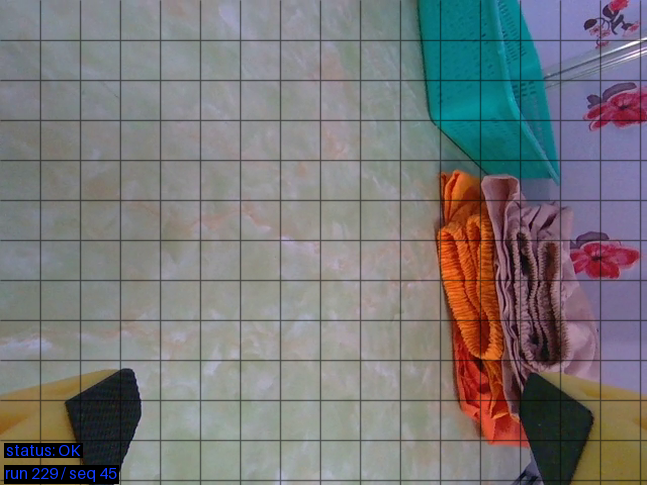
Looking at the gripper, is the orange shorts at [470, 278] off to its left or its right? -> right
